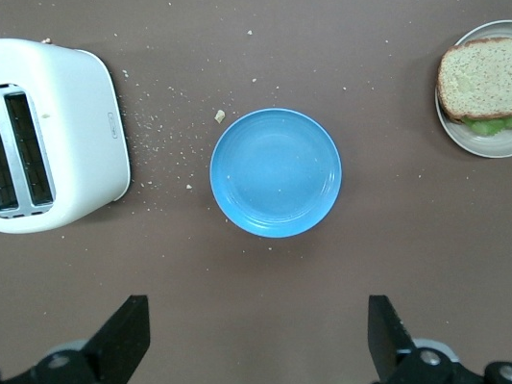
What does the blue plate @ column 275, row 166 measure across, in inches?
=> About 7.7 in.
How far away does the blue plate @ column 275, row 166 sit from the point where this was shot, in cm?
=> Maybe 57.4 cm.
